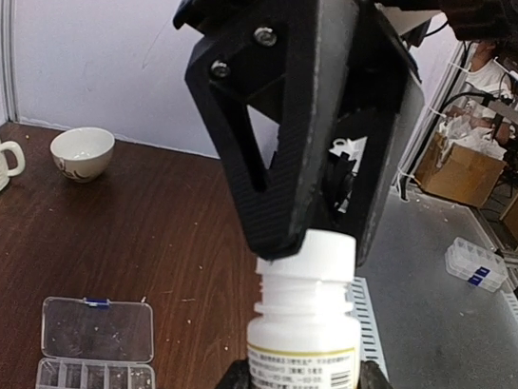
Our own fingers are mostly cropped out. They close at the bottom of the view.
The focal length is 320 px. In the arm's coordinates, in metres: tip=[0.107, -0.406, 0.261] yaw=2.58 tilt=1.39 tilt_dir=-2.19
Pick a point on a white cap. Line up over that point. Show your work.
White cap: pixel (326, 256)
Spot straight below the gripper: (304, 377)
Gap right in the image ≈ -0.005 m, after correcting for the viewing angle (in raw pixels, the point is right of the landing spot)
Gap up in the image ≈ 0.014 m
Image right, in the arm's axes = (cos(yaw), sin(yaw)) = (cos(2.58), sin(2.58)) = (-0.846, 0.533)
Image up, in the arm's axes = (-sin(yaw), cos(yaw)) = (-0.533, -0.846)
Move = gap right × image right + gap up × image up = -0.005 × (-0.846, 0.533) + 0.014 × (-0.533, -0.846) = (-0.003, -0.015) m
Goal = tip + move = (0.107, -0.406) + (-0.003, -0.015) = (0.104, -0.421) m
Distance to move = √((-0.003)² + (-0.015)²) = 0.015 m
Already lined up (within 0.02 m)? 0.015 < 0.02, so yes
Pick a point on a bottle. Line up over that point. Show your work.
Bottle: pixel (303, 341)
Spot straight below the gripper: (304, 377)
Gap right in the image ≈ -0.007 m
Gap up in the image ≈ -0.003 m
Image right, in the arm's axes = (cos(yaw), sin(yaw)) = (cos(2.58), sin(2.58)) = (-0.846, 0.533)
Image up, in the arm's axes = (-sin(yaw), cos(yaw)) = (-0.533, -0.846)
Move = gap right × image right + gap up × image up = -0.007 × (-0.846, 0.533) + (-0.003) × (-0.533, -0.846) = (0.008, -0.001) m
Goal = tip + move = (0.107, -0.406) + (0.008, -0.001) = (0.115, -0.407) m
Distance to move = √(0.008² + (-0.001)²) = 0.008 m
Already lined up (within 0.02 m)? 0.008 < 0.02, so yes
